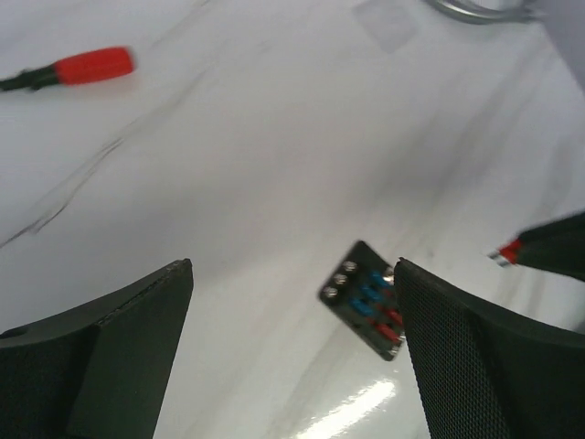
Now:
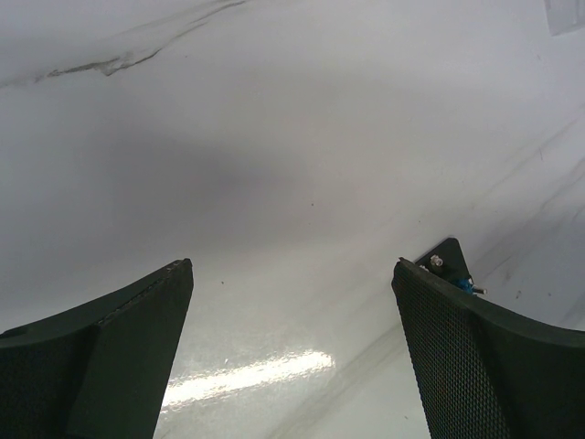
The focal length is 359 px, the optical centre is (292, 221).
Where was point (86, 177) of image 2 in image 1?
[39, 308]
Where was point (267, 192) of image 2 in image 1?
hidden
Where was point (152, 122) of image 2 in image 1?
[77, 251]
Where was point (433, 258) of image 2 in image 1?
[346, 263]
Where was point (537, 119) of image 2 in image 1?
[404, 119]
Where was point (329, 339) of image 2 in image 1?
[277, 363]
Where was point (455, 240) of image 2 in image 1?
[362, 242]
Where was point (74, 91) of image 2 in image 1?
[15, 253]
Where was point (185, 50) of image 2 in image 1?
[86, 194]
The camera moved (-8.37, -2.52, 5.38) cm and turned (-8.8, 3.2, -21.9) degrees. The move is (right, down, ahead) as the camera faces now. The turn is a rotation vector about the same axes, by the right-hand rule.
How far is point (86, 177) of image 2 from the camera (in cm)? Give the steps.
Match in image 1: (39, 308)
Lens distortion: small
Without the rotation = (39, 308) rotated by (8.8, -3.2, 21.9) degrees = (5, 148)
Parallax in x = 5 - 86 = -81 px
Pixels from centre = 5 - 292 = -287 px
Depth = (focal length * move right - pixels from centre * move ahead) / parallax = (359 * (-8.37) - (-287) * 5.38) / (-81) = (-3004.83 - (-1544.06)) / (-81) = -1460.77 / (-81) = 18.0 cm
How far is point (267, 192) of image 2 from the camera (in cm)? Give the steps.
Match in image 1: hidden, so can't triangulate
Depth by eye: about 21.4 cm
